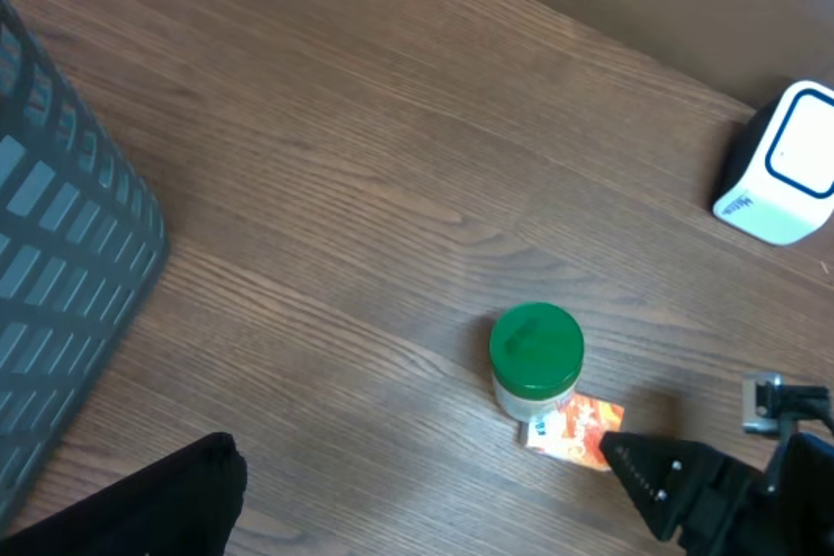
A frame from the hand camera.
Operator: is the green-lidded jar on the gripper's right side
Answer yes or no.
Robot: Yes.
Operator: How much further along its pointing direction must the tool tip go to reach the level of the orange packet in centimetres?
Robot: 23.9 cm.
Operator: Distance of the green-lidded jar from the lens in centimetres?
Robot: 35.4 cm.
Operator: The gripper must shift which way to line up with the orange packet, left or right?
Robot: Right.
